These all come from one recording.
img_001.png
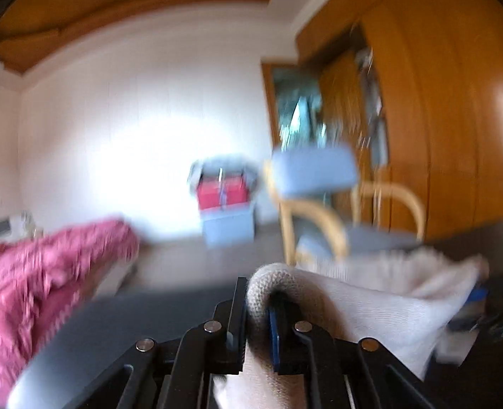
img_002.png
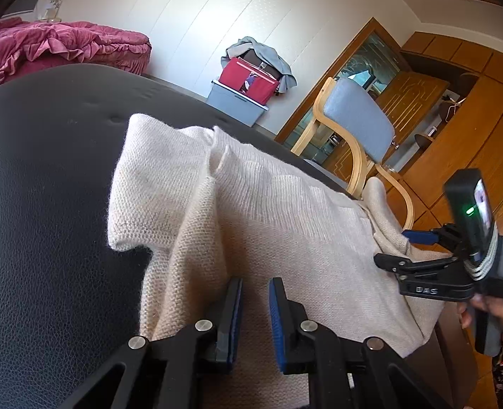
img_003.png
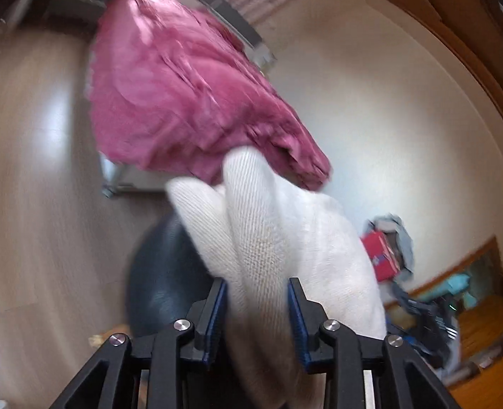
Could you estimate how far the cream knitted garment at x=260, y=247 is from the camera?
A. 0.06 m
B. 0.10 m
B
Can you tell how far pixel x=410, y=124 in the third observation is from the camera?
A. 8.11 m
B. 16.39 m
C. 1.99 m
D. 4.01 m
C
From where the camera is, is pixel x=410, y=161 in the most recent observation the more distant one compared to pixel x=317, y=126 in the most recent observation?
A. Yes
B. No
B
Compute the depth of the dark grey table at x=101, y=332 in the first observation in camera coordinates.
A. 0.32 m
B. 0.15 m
A
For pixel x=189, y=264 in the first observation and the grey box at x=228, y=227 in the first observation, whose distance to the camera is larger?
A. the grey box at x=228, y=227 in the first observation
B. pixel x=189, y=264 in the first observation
A
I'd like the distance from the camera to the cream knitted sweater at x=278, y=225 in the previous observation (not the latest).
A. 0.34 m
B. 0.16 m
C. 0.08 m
B
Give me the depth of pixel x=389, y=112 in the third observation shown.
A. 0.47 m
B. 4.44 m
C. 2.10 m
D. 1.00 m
C
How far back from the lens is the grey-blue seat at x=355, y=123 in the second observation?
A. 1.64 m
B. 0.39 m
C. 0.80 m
C
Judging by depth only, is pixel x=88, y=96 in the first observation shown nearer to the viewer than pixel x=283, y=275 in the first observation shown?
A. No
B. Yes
A
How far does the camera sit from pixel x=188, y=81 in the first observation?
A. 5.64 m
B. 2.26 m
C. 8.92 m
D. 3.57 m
B
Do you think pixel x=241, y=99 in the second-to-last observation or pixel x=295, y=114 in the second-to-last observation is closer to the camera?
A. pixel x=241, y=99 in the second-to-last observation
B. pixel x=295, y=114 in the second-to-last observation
A
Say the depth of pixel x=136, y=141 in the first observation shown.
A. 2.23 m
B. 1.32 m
A
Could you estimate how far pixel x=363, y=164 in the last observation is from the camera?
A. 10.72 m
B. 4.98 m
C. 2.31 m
C
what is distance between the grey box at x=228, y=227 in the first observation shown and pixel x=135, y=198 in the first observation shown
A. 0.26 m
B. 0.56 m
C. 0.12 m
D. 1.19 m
D
